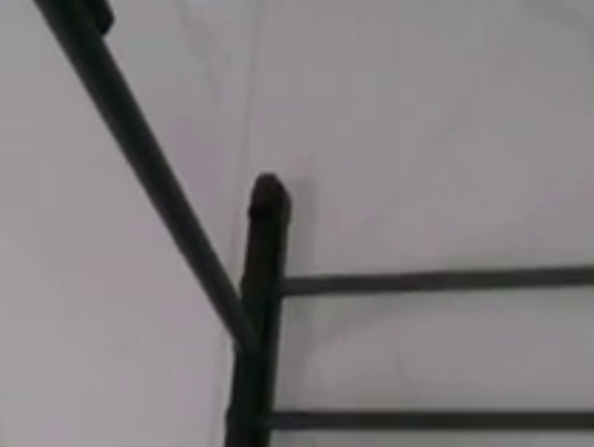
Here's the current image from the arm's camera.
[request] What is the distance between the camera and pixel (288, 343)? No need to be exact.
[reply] approx. 0.91 metres
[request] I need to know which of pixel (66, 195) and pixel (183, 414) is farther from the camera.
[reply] pixel (66, 195)
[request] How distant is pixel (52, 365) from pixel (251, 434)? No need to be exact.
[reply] approx. 0.25 metres
